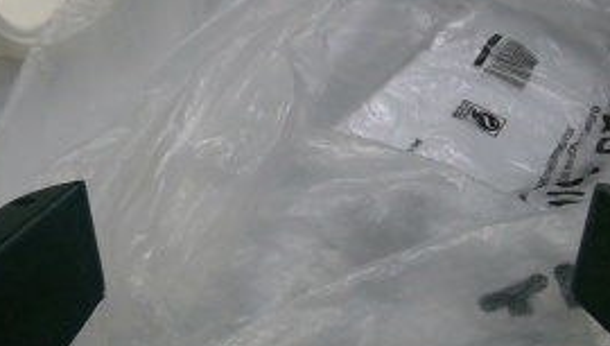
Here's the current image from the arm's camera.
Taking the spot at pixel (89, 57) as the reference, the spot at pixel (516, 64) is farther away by 10.4 cm.
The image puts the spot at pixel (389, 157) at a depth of 16.0 cm.
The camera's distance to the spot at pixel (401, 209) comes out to 15.6 cm.
